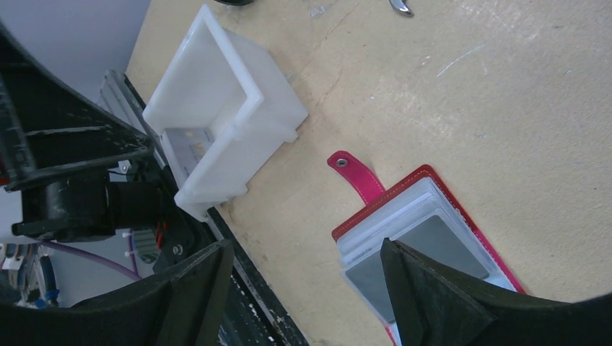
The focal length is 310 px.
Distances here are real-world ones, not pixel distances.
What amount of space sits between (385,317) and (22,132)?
0.847ft

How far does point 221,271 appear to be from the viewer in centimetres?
12.5

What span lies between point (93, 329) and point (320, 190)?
9.74 inches

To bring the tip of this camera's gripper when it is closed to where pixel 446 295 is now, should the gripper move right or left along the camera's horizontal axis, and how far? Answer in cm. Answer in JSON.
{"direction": "right", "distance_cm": 3.6}

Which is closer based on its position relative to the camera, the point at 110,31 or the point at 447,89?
the point at 447,89

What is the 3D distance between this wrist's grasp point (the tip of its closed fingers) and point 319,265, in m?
0.157

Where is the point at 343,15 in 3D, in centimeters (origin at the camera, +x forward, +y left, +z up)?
(28.6, -3.0, 14.8)

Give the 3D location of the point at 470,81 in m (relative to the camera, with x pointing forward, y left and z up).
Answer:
(0.222, -0.113, 0.068)

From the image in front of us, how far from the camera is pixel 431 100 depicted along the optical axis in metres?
0.237

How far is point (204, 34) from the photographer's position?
0.934 ft

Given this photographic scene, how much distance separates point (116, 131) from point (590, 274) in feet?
1.026

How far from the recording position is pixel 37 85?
7.20 inches

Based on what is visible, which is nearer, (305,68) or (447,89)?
(447,89)

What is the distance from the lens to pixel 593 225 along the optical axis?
180 mm

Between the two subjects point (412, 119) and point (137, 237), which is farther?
point (137, 237)

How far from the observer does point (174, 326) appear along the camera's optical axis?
8.3 centimetres

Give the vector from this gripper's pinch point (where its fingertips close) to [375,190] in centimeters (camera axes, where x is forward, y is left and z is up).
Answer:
(11.4, -5.5, 2.4)

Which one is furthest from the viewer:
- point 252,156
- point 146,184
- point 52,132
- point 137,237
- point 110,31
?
point 110,31

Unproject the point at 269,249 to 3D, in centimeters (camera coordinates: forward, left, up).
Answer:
(33.3, 4.5, -7.7)

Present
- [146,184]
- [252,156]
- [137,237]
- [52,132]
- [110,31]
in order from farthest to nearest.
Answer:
[110,31]
[137,237]
[146,184]
[252,156]
[52,132]

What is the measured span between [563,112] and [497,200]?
0.066 meters

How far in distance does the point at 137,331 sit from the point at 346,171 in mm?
209

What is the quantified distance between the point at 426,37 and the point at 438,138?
80mm

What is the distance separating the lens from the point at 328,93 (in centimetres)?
29.2

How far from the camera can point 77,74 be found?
53.8cm

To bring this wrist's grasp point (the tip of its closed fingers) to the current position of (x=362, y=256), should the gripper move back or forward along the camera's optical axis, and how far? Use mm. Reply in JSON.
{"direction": "forward", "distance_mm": 97}

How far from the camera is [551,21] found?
0.196 metres
